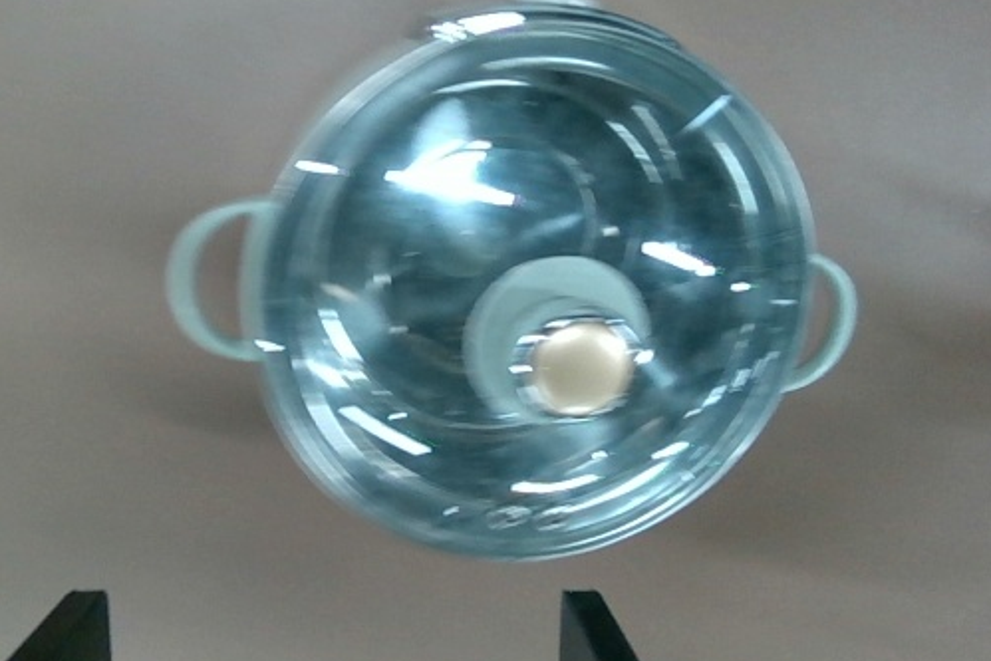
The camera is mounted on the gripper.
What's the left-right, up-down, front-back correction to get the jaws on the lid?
Right: 66 millimeters, up: 66 millimeters, forward: 130 millimeters.
